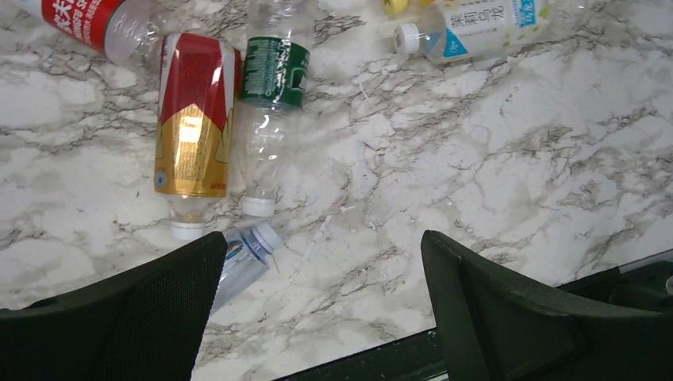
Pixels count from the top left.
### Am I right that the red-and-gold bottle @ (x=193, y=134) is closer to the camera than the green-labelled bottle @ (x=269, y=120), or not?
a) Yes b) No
a

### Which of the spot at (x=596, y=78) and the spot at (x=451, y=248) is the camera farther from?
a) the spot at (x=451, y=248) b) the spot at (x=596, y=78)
b

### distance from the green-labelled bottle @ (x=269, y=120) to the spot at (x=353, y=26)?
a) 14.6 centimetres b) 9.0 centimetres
a

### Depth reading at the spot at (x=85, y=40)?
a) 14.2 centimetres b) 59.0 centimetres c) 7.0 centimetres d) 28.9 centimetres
d

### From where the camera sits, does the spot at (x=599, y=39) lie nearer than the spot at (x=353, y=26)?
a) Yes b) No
b

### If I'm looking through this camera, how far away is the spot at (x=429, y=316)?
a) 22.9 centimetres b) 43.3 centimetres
b

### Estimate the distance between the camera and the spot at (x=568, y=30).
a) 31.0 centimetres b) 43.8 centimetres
b

